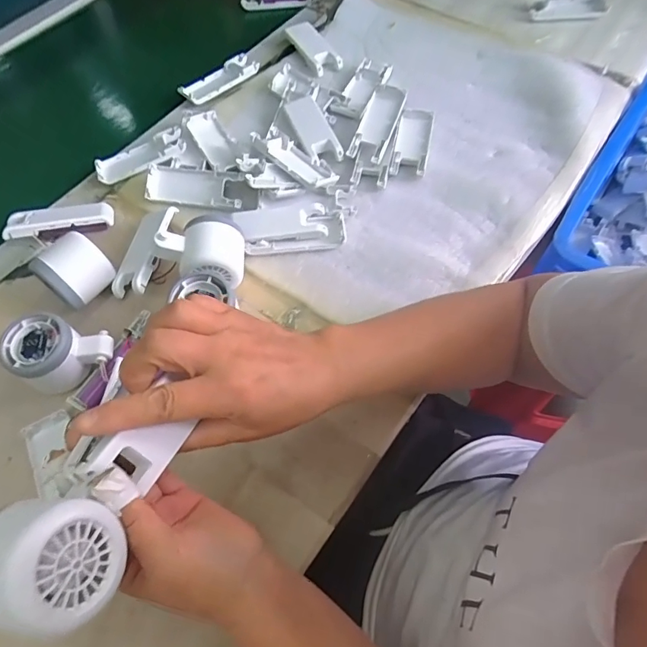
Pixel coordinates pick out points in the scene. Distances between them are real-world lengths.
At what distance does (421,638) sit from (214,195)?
45.3 centimetres

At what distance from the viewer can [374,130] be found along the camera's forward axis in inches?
21.90

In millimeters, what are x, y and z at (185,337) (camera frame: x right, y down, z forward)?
(-75, 8, 253)

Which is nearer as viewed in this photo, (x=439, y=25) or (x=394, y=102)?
(x=394, y=102)

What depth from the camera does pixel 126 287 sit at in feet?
1.48

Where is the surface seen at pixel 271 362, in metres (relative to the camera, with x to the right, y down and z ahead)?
(-0.030, 0.023, 0.271)

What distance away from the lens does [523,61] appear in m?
0.63

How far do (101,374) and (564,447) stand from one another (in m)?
0.36

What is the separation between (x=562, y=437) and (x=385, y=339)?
0.13 meters

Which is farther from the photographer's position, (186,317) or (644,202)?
(644,202)

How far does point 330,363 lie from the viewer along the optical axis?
0.30 meters

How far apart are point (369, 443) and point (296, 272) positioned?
0.18 meters

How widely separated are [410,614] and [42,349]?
14.70 inches

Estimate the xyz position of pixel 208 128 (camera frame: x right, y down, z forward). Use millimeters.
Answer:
(-135, -226, 553)

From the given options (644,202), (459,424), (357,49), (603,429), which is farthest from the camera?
(644,202)

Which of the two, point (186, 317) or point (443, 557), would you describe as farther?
point (443, 557)

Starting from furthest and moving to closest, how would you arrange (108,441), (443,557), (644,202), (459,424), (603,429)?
(644,202), (459,424), (443,557), (603,429), (108,441)

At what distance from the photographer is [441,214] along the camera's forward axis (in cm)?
51.0

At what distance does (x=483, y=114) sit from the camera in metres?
0.59

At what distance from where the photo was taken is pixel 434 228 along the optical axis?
501mm

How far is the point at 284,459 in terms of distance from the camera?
1.233ft

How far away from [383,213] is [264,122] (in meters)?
0.19

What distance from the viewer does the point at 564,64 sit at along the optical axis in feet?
2.03
